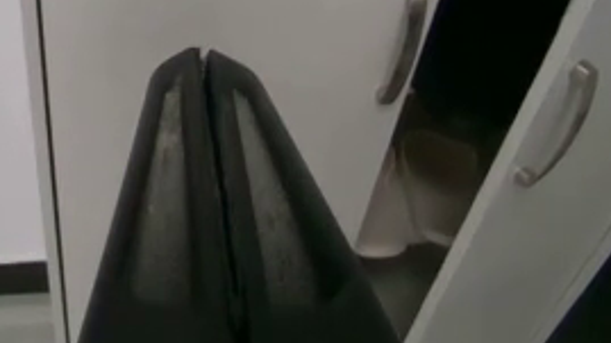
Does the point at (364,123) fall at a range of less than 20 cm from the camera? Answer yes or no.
No

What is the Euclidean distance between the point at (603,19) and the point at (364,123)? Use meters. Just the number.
0.146

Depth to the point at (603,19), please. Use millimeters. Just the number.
398

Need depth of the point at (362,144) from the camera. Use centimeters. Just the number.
50.2

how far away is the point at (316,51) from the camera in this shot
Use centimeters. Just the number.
43.3

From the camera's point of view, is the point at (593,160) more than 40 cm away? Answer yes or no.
Yes

